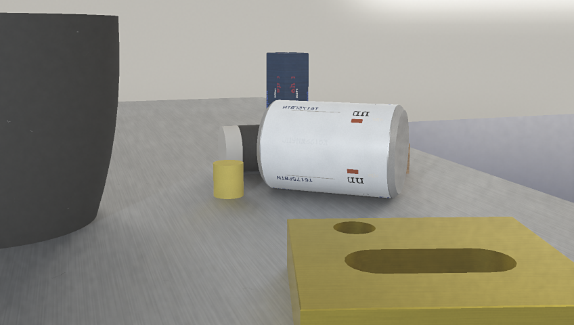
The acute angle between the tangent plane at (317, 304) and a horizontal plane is 0 degrees.
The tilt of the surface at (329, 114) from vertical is 54 degrees.
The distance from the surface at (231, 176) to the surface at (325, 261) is 225 millimeters.
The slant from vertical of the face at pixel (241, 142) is 25 degrees.
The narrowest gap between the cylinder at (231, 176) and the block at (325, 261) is 155 millimeters.
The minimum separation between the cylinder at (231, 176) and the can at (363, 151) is 12 millimeters.
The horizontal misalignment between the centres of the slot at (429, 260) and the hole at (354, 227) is 58 millimeters.
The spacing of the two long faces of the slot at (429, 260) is 32 millimeters.
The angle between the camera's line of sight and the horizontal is 12 degrees.
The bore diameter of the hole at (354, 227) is 23 millimeters.
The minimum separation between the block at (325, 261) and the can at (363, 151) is 117 millimeters.
